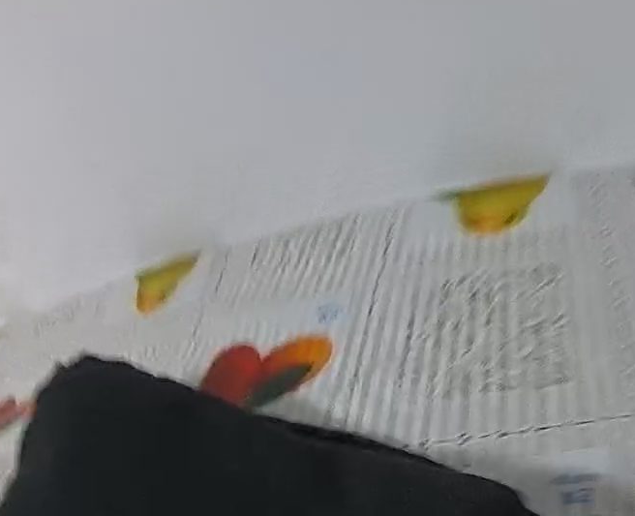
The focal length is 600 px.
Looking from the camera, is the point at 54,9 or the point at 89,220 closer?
the point at 54,9

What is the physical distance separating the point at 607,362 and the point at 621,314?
29mm

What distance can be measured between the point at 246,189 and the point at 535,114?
190mm

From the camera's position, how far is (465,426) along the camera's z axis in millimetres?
226

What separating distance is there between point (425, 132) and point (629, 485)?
235mm

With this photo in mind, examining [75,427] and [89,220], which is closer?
[75,427]

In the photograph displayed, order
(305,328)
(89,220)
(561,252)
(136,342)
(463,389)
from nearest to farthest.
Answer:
1. (463,389)
2. (561,252)
3. (305,328)
4. (136,342)
5. (89,220)

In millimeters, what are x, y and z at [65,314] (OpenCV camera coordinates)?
(-222, 36, 489)

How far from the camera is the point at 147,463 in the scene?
0.235 m

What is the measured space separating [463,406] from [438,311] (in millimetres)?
63

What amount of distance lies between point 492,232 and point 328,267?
0.099 meters

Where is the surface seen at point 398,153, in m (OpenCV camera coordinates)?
(0.046, -0.064, 0.360)

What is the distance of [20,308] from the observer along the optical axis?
21.06 inches

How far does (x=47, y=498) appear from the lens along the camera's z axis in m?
0.238

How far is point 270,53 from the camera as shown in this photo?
1.119 feet

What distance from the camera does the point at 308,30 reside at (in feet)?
1.075

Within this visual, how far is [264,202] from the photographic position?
0.406 m

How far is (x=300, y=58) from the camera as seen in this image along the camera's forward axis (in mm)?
339

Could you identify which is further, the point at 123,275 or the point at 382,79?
the point at 123,275

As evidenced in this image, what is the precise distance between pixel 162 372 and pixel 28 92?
0.752 feet

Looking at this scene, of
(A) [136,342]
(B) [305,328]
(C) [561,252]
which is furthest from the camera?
(A) [136,342]

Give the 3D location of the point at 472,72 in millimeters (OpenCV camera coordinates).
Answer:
(80, -106, 317)

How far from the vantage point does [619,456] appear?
0.604ft
